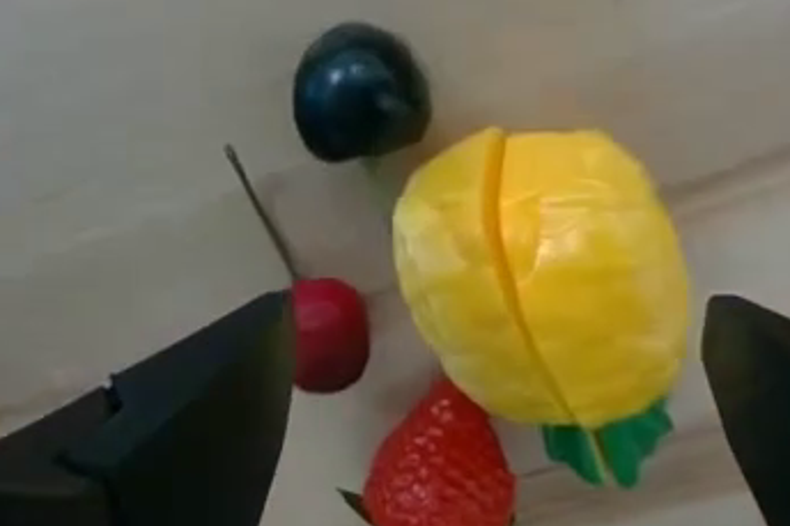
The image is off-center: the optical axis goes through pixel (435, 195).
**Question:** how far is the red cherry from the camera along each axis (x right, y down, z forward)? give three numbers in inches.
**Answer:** (-0.8, 1.0, 5.6)

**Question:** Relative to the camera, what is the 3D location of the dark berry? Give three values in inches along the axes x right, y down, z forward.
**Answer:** (-0.5, -0.7, 5.1)

